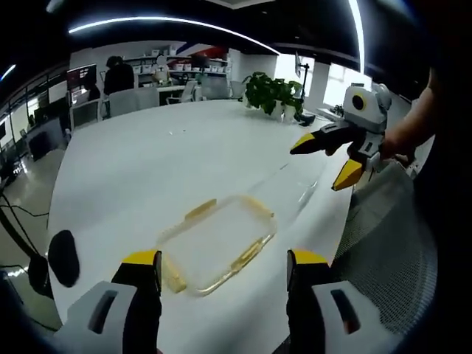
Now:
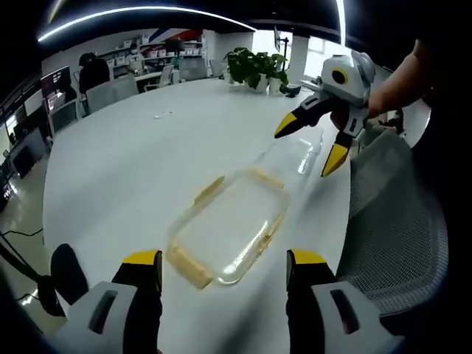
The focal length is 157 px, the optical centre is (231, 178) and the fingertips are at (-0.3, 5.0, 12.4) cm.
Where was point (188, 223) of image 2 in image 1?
[176, 236]
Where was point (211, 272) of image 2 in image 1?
[186, 280]
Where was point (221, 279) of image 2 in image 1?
[195, 288]
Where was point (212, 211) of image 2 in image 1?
[199, 228]
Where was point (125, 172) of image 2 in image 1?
[133, 179]
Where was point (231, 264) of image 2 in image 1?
[206, 276]
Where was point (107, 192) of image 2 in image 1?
[114, 194]
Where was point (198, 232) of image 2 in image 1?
[183, 245]
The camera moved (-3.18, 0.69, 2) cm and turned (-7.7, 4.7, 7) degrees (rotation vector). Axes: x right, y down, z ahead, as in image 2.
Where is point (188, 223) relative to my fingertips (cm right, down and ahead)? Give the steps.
Match in image 1: (176, 236)
Lens distortion: too large to triangulate
Depth by eye ≈ 19.7 cm
Right of the camera ≈ -5.8 cm
Down from the camera ≈ 6.0 cm
From the fingertips = (right, down, depth) − fingertips = (-5.8, 6.0, 19.7) − (-0.3, 5.0, 12.4) = (-5.5, 1.0, 7.3) cm
Would closing now pinch that exact spot? no
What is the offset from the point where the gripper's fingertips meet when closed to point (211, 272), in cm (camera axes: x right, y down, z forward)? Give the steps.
Match in image 1: (186, 280)
Lens distortion: too large to triangulate
Depth by eye ≈ 15.2 cm
Right of the camera ≈ -2.3 cm
Down from the camera ≈ 10.5 cm
From the fingertips = (right, down, depth) − fingertips = (-2.3, 10.5, 15.2) − (-0.3, 5.0, 12.4) = (-2.0, 5.5, 2.8) cm
Would closing now pinch that exact spot? no
